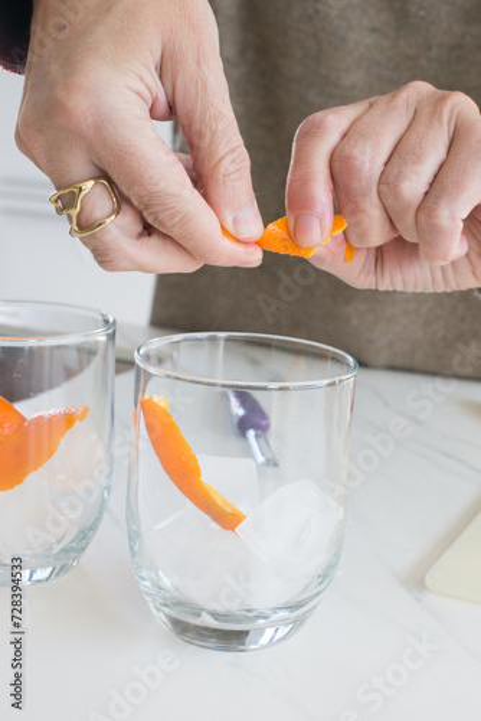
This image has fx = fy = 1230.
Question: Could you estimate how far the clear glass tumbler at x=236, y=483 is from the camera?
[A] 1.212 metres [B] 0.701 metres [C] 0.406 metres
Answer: [C] 0.406 metres

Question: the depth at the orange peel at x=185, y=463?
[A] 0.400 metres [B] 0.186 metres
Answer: [A] 0.400 metres

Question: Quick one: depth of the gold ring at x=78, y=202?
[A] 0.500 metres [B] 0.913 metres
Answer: [A] 0.500 metres

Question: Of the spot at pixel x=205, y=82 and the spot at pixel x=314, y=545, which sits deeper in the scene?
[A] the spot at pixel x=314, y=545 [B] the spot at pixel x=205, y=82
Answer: [B] the spot at pixel x=205, y=82

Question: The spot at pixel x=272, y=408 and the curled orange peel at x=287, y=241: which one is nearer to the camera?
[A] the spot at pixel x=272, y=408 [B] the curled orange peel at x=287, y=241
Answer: [A] the spot at pixel x=272, y=408

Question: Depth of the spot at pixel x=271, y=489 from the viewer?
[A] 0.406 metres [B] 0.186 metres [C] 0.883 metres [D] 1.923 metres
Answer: [A] 0.406 metres

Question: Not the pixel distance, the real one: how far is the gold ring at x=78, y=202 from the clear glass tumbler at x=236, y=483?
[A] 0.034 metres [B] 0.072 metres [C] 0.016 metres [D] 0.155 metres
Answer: [D] 0.155 metres

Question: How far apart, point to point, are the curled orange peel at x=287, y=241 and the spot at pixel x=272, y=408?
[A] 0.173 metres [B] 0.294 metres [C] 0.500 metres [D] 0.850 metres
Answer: [A] 0.173 metres

